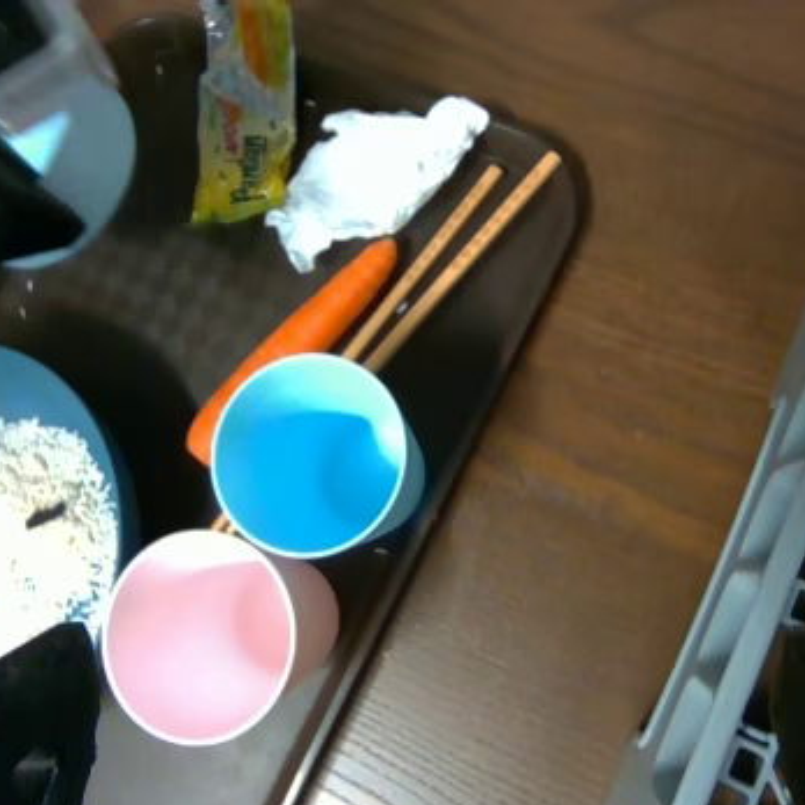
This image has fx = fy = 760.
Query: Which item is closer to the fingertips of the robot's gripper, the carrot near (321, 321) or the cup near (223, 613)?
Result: the cup
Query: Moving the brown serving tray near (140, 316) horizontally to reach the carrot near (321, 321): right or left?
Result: right
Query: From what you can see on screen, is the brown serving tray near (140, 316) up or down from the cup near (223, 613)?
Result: up
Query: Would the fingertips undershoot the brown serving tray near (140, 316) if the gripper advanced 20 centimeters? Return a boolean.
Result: true
